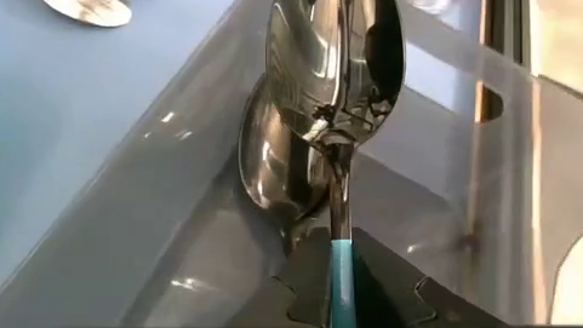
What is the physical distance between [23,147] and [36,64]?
41 millimetres

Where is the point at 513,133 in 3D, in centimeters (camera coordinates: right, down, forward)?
(12.8, -1.7, 22.2)

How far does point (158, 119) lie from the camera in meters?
0.187

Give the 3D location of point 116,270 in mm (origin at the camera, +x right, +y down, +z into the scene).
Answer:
(-69, 42, 157)

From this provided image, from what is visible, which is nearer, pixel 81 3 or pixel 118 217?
pixel 118 217

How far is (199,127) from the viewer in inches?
7.47

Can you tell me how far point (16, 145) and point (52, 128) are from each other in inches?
0.59

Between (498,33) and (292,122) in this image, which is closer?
(292,122)

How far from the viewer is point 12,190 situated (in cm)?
16.0

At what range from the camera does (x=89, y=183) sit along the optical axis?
16.8cm

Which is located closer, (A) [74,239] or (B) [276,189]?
(B) [276,189]

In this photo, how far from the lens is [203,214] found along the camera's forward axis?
0.567ft

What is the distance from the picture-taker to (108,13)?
0.659 ft

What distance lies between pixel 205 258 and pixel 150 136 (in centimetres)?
6.2

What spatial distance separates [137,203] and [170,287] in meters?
0.038

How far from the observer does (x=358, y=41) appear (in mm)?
104

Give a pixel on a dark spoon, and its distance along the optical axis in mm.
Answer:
(335,50), 104 mm

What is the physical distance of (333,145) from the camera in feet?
0.350
